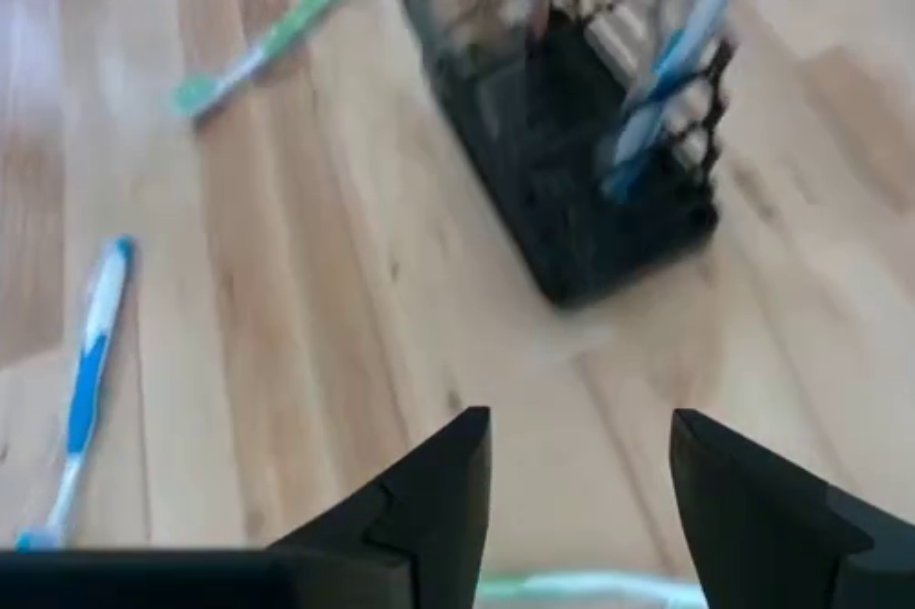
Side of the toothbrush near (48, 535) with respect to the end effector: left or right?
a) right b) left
b
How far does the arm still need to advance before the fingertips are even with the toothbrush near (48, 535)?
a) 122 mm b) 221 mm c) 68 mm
a
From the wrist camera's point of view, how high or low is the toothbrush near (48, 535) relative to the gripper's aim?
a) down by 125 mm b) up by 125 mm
a
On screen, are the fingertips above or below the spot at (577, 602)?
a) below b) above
b
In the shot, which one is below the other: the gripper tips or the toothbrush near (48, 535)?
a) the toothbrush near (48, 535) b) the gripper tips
a
